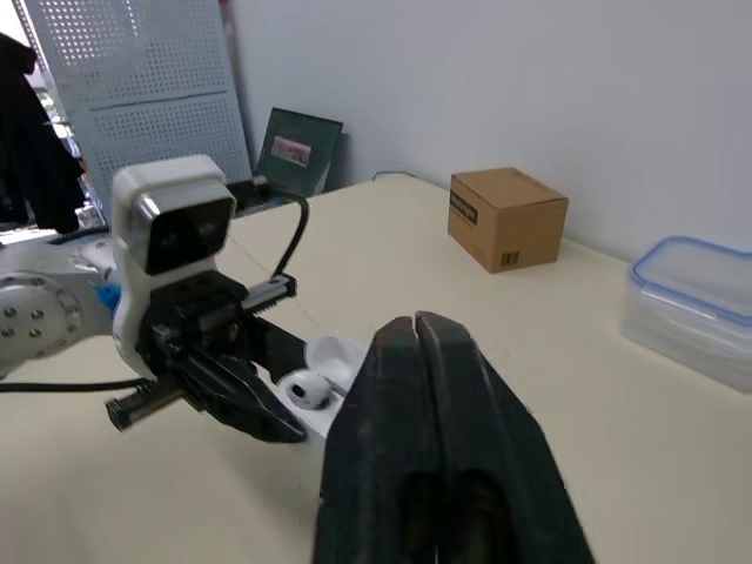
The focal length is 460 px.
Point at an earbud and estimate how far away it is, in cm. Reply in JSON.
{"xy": [307, 388], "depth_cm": 18.8}
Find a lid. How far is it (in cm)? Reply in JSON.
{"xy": [722, 269], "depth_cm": 50.1}
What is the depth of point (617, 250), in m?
0.615
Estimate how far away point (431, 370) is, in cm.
7.2
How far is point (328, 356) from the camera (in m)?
0.216
